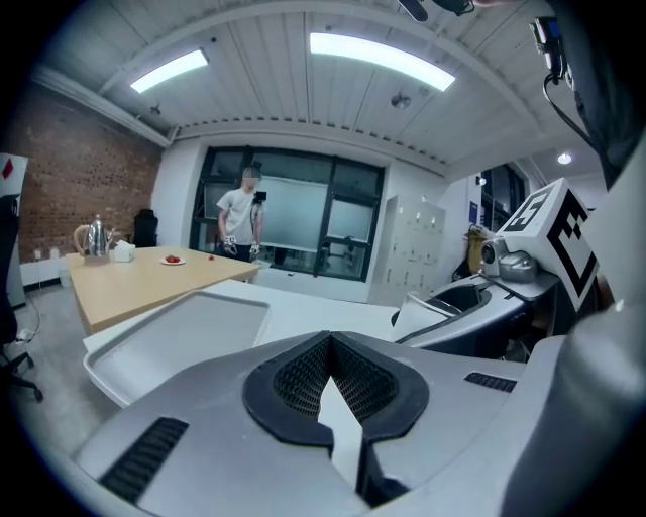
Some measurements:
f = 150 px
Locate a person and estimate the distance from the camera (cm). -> 240,217, 143cm
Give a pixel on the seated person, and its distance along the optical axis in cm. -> Seated person not visible.
